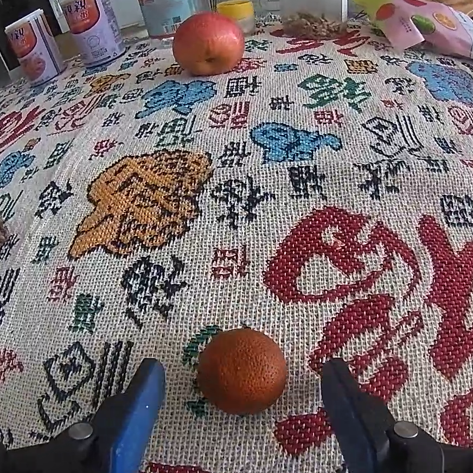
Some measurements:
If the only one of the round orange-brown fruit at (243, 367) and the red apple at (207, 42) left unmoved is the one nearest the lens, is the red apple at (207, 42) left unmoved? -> no
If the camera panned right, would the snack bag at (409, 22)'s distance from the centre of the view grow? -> no
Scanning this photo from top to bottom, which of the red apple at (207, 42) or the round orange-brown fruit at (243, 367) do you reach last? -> the round orange-brown fruit
